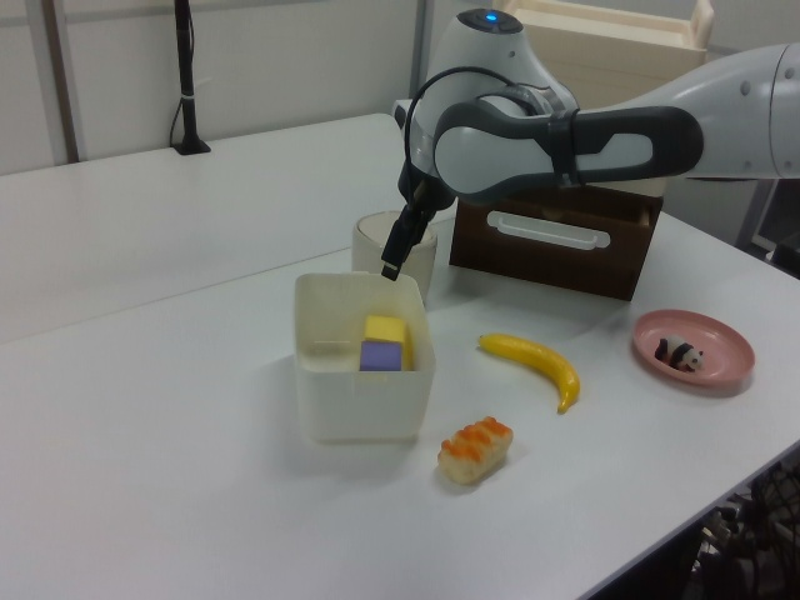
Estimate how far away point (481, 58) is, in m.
0.768
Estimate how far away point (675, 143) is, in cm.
62.1
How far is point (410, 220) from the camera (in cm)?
92.1
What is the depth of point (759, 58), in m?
0.612
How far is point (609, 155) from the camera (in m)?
0.650
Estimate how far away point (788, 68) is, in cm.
59.2
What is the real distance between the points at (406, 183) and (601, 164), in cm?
30.0
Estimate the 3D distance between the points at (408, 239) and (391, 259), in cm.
4.0
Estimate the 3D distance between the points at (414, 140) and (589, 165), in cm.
25.7
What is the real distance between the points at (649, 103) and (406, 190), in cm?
34.3
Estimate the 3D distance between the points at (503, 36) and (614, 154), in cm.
19.5
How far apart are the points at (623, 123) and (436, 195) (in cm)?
30.2
